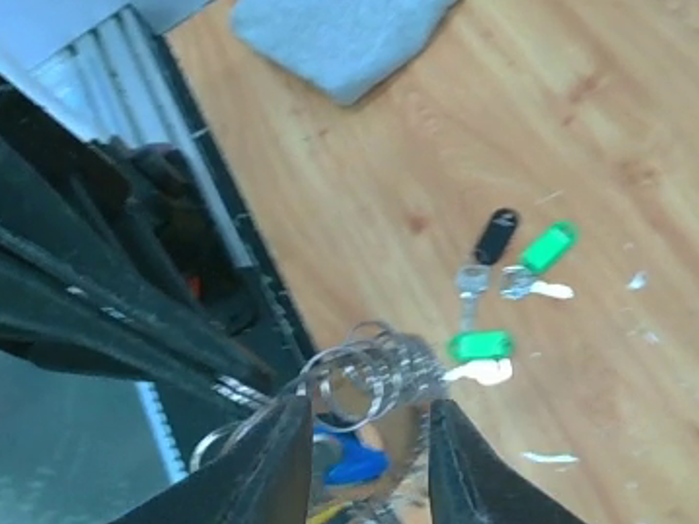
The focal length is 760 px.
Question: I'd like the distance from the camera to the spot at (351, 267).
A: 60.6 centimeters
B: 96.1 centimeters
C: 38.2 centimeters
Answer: A

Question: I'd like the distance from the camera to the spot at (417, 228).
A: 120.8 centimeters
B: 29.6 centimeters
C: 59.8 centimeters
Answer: C

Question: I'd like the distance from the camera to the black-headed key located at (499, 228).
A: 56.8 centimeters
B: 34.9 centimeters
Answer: A

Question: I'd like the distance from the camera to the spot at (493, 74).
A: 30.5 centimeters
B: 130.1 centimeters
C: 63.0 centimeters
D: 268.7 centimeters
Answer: C

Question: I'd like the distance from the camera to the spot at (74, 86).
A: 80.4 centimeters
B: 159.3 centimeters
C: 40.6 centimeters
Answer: A

